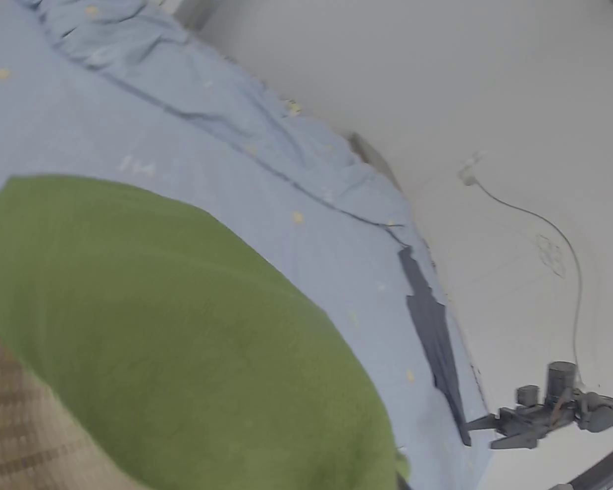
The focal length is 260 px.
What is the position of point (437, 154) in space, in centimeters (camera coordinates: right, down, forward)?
(85.7, -60.0, 153.0)

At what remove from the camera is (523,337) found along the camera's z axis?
87.5 centimetres

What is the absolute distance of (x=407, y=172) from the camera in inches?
65.96

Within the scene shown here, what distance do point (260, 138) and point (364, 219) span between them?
1.384 feet

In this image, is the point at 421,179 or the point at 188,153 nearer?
the point at 188,153

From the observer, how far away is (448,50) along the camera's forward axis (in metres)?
1.26

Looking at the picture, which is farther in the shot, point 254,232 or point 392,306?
point 392,306

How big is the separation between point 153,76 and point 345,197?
0.57 m

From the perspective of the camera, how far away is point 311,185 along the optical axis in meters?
0.66

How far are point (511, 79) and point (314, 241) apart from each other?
190.2cm

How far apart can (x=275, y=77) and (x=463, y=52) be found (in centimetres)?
120.5

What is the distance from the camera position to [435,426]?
50.9cm

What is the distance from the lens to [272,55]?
1245 millimetres

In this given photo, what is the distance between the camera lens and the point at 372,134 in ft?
5.79

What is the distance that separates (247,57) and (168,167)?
1272 mm

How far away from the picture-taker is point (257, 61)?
125.6 centimetres

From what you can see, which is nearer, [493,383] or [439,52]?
[493,383]

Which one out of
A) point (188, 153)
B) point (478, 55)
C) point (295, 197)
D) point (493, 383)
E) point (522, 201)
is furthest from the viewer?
point (478, 55)

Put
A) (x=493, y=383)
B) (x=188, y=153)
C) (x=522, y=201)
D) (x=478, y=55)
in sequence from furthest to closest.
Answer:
(x=478, y=55)
(x=522, y=201)
(x=493, y=383)
(x=188, y=153)

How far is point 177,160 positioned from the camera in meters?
0.39

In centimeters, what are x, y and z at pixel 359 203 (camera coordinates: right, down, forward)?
(16.6, -13.3, 79.8)

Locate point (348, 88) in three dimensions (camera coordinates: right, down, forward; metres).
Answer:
(0.263, -0.982, 1.460)

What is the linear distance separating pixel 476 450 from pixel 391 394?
0.59m
